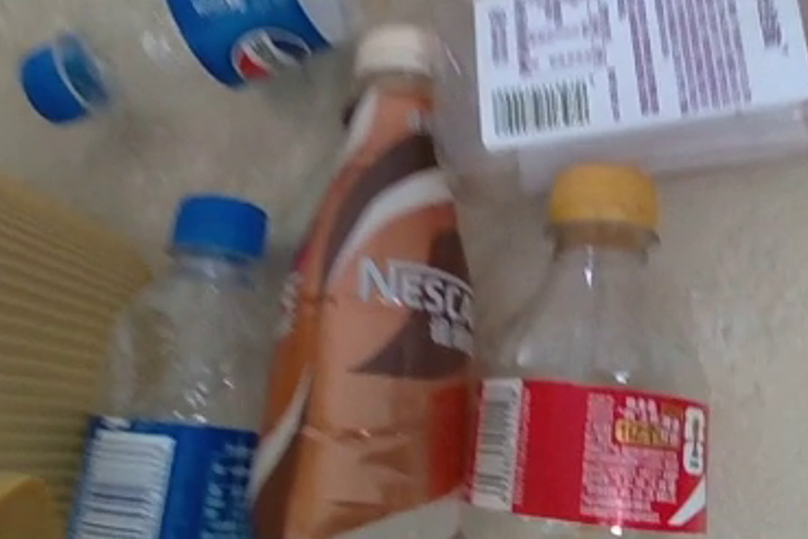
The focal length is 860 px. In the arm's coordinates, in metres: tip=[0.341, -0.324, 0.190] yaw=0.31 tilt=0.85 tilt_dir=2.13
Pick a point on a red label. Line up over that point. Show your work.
Red label: at (563, 450)
Where the gripper would land: (596, 509)
Gap right in the picture: about -0.006 m
Gap up in the picture: about 0.013 m
Picture right, in the arm's axes = (cos(yaw), sin(yaw)) = (cos(0.31), sin(0.31)) = (0.952, 0.305)
Picture up, in the arm's axes = (-sin(yaw), cos(yaw)) = (-0.305, 0.952)
Move = gap right * picture right + gap up * picture up = -0.006 * (0.952, 0.305) + 0.013 * (-0.305, 0.952) = (-0.010, 0.011) m
Target = tip + move = (0.341, -0.324) + (-0.010, 0.011) = (0.331, -0.313) m
Length of the move = sqrt((-0.010)^2 + 0.011^2) = 0.015 m
Lined up before moving (within 0.02 m)? 0.015 < 0.02, so yes
